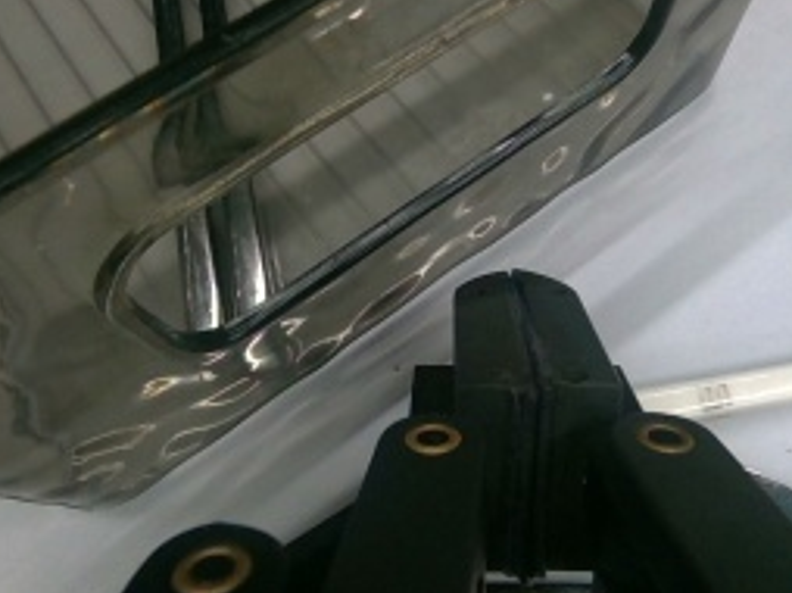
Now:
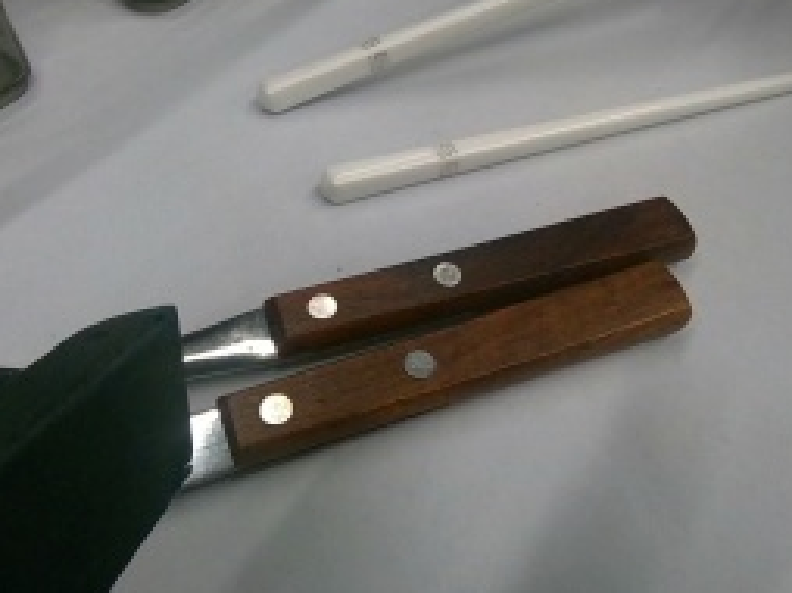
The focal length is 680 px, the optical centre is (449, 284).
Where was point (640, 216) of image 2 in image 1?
out of view
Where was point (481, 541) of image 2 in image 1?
out of view
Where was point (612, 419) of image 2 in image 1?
out of view
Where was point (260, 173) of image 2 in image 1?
out of view
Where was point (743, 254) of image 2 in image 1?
out of view
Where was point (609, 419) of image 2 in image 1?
out of view
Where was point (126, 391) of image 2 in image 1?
on the gripper
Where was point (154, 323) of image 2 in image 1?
on the gripper
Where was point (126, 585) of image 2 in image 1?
out of view
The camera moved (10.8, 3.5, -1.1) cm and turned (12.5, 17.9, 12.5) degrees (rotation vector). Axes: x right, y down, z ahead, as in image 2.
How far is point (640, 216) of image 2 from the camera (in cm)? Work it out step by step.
Same point in image 1: out of view, so can't triangulate
Depth ≈ 16.1 cm
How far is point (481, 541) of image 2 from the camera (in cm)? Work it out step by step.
Same point in image 1: out of view, so can't triangulate
Depth ≈ 12.4 cm
